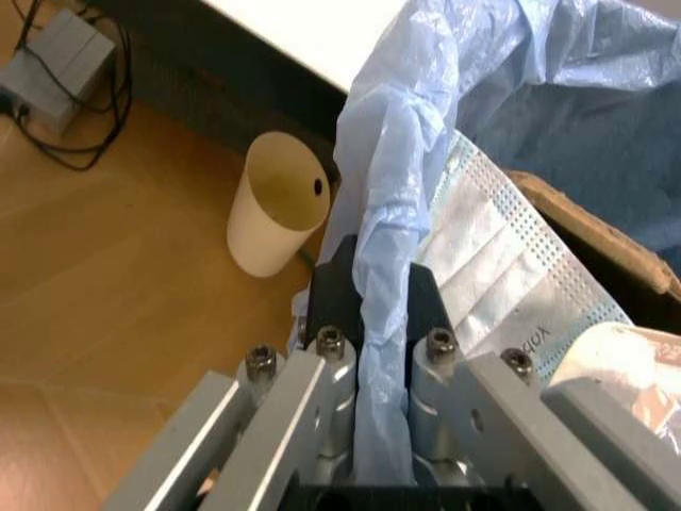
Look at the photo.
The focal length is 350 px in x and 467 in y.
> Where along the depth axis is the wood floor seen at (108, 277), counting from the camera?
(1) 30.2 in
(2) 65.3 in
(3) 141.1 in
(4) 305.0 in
1
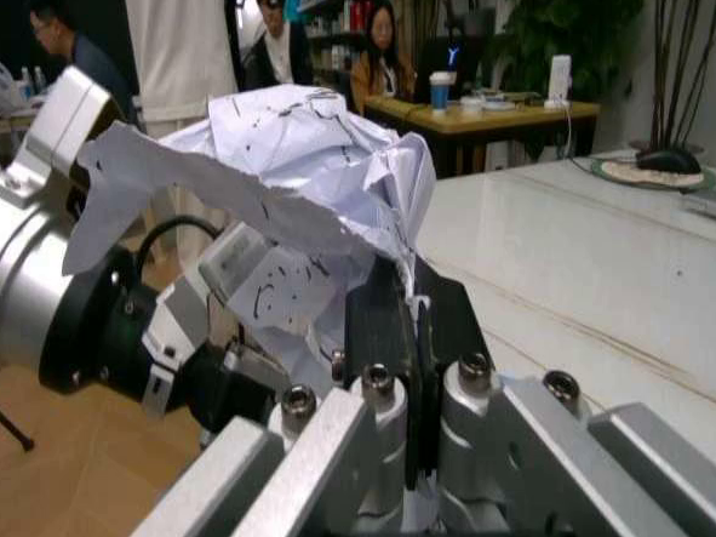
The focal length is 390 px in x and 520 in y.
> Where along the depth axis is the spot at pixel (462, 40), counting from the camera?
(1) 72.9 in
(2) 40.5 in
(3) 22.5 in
1
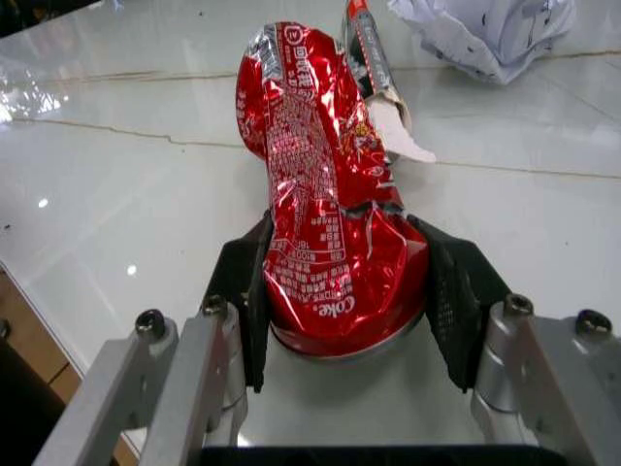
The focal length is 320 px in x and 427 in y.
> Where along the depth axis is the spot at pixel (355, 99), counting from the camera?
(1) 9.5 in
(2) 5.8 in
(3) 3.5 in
2
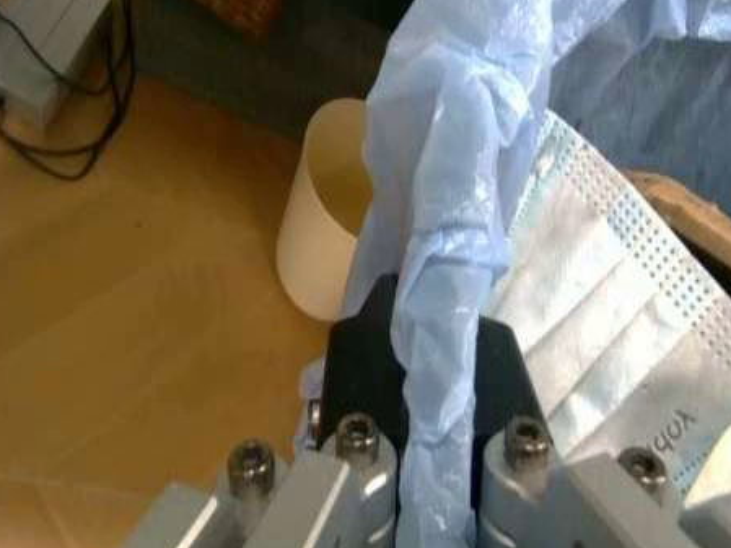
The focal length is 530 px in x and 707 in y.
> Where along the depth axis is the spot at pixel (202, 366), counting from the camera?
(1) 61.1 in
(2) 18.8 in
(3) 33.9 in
3
